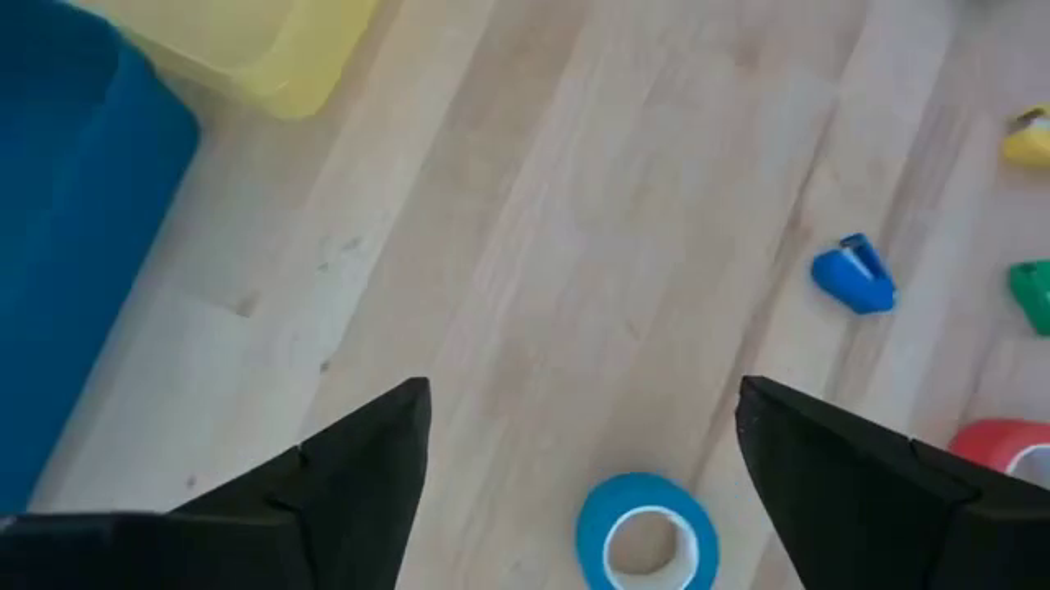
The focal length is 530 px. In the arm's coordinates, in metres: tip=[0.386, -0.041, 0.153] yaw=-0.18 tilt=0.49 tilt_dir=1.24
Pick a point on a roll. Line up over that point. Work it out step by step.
Roll: at (647, 528)
Going straight down, the gripper lands at: (527, 382)
Offset right in the picture ~ 0.057 m
Offset up in the picture ~ -0.070 m
Picture right, in the arm's axes = (cos(yaw), sin(yaw)) = (cos(-0.18), sin(-0.18)) = (0.984, -0.179)
Picture up, in the arm's axes = (-sin(yaw), cos(yaw)) = (0.179, 0.984)
Move = offset right * picture right + offset up * picture up = 0.057 * (0.984, -0.179) + (-0.070) * (0.179, 0.984) = (0.044, -0.079) m
Goal = tip + move = (0.386, -0.041) + (0.044, -0.079) = (0.430, -0.120) m
Length of the move = sqrt(0.044**2 + (-0.079)**2) = 0.090 m
Already lined up (within 0.02 m)? 0.090 >= 0.02, so no
